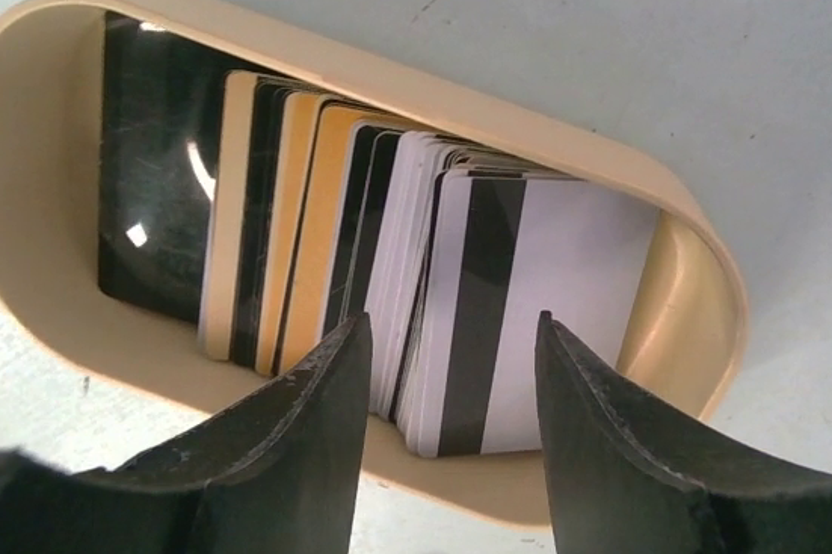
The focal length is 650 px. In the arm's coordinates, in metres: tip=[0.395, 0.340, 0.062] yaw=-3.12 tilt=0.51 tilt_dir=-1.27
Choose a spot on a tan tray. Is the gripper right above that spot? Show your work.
Tan tray: pixel (32, 77)
Where the gripper would land: (460, 300)
Error right in the image ~ -0.108 m
Error up in the image ~ 0.051 m
Image right, in the arm's axes = (cos(yaw), sin(yaw)) = (cos(-3.12), sin(-3.12)) = (-1.000, -0.022)
Image up, in the arm's axes = (-sin(yaw), cos(yaw)) = (0.022, -1.000)
Move = error right * image right + error up * image up = -0.108 * (-1.000, -0.022) + 0.051 * (0.022, -1.000) = (0.109, -0.049) m
Target = tip + move = (0.395, 0.340) + (0.109, -0.049) = (0.504, 0.291) m
Length of the move = sqrt(0.109**2 + (-0.049)**2) = 0.120 m
Lined up (within 0.02 m)? 0.120 >= 0.02, so no
